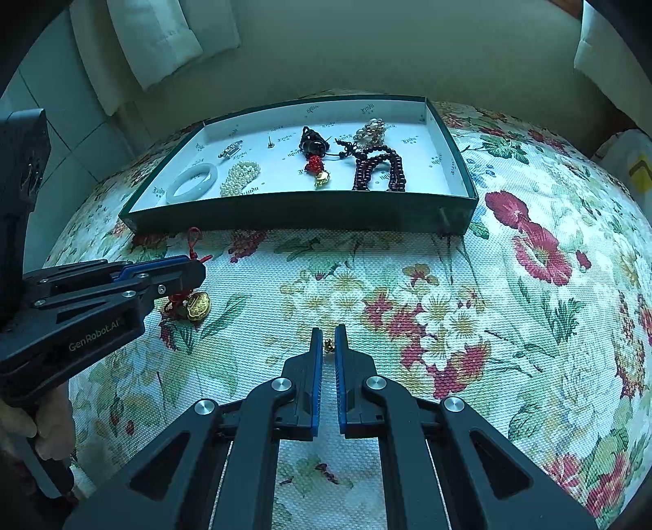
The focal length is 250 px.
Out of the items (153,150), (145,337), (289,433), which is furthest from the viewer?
(153,150)

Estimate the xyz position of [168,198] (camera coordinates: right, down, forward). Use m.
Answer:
(-0.183, -0.085, 0.235)

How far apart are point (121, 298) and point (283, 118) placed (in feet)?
1.02

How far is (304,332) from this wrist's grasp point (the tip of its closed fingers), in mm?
18

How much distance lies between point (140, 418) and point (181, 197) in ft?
0.70

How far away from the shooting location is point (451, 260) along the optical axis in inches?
5.96

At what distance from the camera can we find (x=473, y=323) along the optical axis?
0.414ft

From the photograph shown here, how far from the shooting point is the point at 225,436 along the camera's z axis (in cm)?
6.1

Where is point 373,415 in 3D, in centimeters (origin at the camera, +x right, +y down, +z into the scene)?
(1.4, 4.4, 6.8)

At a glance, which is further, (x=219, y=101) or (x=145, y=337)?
(x=219, y=101)

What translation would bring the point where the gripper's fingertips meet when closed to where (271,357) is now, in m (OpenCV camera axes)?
(-0.033, 0.011, 0.004)

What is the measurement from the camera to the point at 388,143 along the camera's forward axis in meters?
0.24

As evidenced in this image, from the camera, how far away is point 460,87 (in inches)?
14.60

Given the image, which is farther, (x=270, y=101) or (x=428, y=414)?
(x=270, y=101)

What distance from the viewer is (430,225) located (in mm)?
158

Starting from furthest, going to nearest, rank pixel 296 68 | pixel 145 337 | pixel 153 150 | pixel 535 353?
pixel 153 150
pixel 296 68
pixel 145 337
pixel 535 353

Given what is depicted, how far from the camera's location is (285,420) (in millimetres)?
66

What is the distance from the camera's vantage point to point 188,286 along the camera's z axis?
14.3cm

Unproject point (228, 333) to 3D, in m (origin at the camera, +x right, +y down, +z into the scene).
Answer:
(-0.062, 0.038, 0.145)

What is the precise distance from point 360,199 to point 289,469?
0.520ft

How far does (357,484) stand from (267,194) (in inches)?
6.92

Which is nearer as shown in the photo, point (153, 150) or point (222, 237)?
point (222, 237)

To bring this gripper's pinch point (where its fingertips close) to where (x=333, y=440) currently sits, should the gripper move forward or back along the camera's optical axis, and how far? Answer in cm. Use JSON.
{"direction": "back", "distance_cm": 2.5}

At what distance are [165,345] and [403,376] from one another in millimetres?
157

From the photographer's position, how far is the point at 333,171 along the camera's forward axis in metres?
0.22

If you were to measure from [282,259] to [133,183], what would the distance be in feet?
1.24

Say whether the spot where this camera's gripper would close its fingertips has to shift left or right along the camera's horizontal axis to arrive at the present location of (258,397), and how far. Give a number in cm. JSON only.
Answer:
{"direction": "left", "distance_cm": 2.3}
